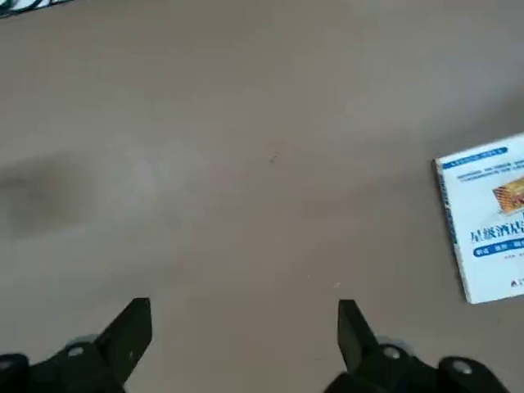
Is the book @ (481, 179) left or right of the gripper, and by how much? I need it in inches. No need to be exact. Write numbers in words. Answer: Right: twelve inches.
Along the line the hand is pointing, how far ahead of the fingertips does the book @ (481, 179) lie? I need it in inches. No need to be exact. Write numbers in words. Answer: Twelve inches.
